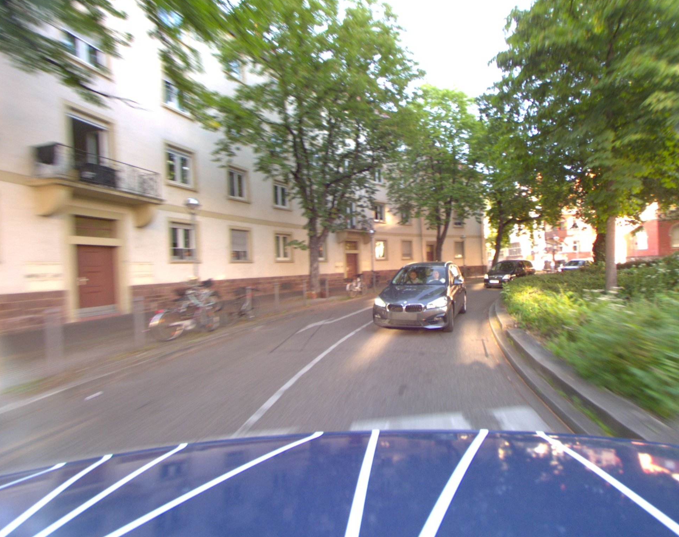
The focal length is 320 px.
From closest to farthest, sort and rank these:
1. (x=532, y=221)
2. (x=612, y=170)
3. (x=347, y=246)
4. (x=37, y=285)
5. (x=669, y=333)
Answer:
(x=669, y=333), (x=612, y=170), (x=37, y=285), (x=347, y=246), (x=532, y=221)

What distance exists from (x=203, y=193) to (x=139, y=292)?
499 cm

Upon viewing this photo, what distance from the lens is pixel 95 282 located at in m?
11.2

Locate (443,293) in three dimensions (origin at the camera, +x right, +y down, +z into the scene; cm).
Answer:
(249, 59, 734)

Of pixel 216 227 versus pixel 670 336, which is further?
pixel 216 227

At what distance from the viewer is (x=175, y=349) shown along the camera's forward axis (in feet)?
23.7

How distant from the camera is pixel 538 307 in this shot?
6.94m

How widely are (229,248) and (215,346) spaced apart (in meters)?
8.90

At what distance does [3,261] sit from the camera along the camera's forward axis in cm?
901

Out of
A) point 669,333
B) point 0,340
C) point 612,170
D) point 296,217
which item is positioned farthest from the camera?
point 296,217

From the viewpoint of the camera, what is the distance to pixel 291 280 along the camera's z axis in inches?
754

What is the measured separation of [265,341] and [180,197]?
8.65m

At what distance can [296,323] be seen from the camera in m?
10.2

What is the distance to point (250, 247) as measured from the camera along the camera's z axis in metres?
17.0

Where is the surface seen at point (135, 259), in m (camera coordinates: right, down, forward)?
(-7.00, -0.30, 12.13)

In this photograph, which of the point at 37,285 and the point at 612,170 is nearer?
the point at 612,170

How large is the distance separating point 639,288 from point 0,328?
607 inches

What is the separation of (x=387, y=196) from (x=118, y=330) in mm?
20570

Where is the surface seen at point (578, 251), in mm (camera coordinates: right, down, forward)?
(34930, -2524, 42920)

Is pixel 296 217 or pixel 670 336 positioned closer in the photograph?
pixel 670 336

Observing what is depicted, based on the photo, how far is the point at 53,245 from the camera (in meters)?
9.96

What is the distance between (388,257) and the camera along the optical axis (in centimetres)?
2583

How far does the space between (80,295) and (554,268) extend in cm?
4044
